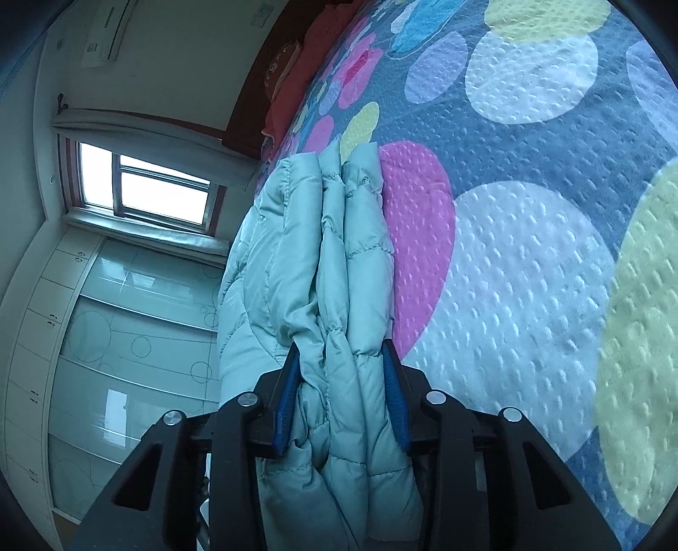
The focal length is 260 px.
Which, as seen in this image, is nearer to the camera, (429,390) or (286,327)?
(429,390)

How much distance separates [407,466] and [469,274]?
82 millimetres

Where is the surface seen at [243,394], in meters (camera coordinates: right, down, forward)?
(-0.034, 0.038, 0.079)

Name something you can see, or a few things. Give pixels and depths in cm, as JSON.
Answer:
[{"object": "bedspread", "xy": [529, 271], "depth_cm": 7.2}, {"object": "bunched teal jacket", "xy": [321, 263], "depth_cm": 12.8}]

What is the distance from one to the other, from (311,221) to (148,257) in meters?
2.821

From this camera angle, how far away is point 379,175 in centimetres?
15.9

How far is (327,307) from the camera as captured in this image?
0.117 m

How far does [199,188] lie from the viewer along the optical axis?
6.481 ft

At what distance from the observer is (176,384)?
170.8 centimetres

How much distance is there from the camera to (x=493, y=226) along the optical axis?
0.090 m

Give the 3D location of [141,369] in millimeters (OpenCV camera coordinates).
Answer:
(-1664, 698, 1577)

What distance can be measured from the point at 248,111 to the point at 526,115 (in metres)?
1.830

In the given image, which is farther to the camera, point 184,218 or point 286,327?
point 184,218

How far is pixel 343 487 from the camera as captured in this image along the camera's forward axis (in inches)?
3.19

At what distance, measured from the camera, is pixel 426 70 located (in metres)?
0.143

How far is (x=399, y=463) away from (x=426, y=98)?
21.2cm

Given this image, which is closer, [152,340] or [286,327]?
[286,327]

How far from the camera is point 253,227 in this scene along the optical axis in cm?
18.5
